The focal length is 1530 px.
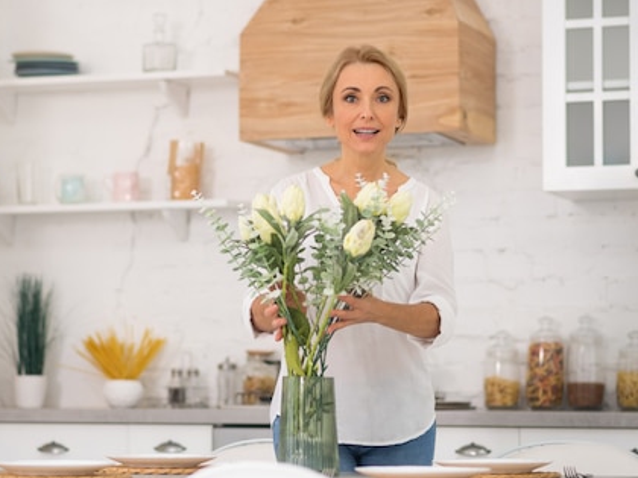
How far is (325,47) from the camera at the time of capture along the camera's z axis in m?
4.71

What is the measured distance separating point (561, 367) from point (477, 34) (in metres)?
1.05

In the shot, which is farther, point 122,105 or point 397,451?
point 122,105

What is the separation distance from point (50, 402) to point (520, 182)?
72.1 inches

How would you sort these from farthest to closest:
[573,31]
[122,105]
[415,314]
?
[122,105] → [573,31] → [415,314]

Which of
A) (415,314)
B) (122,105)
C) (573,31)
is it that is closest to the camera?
(415,314)

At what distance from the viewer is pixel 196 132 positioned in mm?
5285

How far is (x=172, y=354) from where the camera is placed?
527 centimetres

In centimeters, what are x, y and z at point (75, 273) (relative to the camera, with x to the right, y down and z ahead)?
(-87, 12, 542)

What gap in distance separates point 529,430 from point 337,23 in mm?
1367

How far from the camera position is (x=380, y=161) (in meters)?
2.88

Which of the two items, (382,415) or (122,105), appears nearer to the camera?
(382,415)

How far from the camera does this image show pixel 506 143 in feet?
16.2

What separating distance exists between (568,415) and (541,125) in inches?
41.1

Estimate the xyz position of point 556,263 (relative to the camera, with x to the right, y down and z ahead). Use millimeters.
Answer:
(748, 77, 4851)

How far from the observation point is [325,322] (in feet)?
8.20

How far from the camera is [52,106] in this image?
549 centimetres

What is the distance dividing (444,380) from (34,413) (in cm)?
131

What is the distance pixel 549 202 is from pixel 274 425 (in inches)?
89.8

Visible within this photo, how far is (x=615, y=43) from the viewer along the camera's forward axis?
4.48m

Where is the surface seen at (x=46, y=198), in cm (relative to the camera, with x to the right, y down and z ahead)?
(-98, -15, 546)

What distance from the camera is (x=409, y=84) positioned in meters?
4.60
